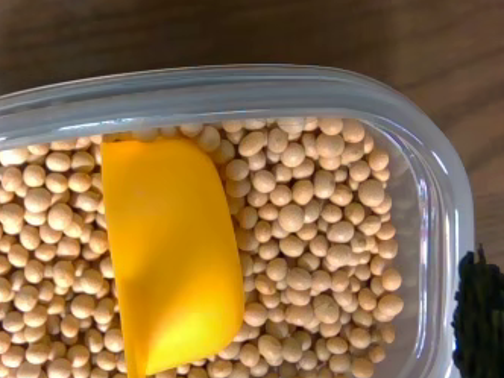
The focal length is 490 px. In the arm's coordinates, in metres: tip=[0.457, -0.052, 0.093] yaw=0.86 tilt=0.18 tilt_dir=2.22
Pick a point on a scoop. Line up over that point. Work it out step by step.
Scoop: at (169, 217)
Going straight down, the gripper lands at: (187, 242)
Error right in the image ≈ -0.005 m
Error up in the image ≈ 0.007 m
Image right, in the arm's axes = (cos(yaw), sin(yaw)) = (cos(0.86), sin(0.86)) = (0.652, 0.758)
Image up, in the arm's axes = (-sin(yaw), cos(yaw)) = (-0.758, 0.652)
Move = error right × image right + error up × image up = -0.005 × (0.652, 0.758) + 0.007 × (-0.758, 0.652) = (-0.009, 0.001) m
Goal = tip + move = (0.457, -0.052) + (-0.009, 0.001) = (0.448, -0.051) m
Length of the move = √((-0.009)² + 0.001²) = 0.009 m
Lined up before moving (within 0.02 m)? 0.009 < 0.02, so yes
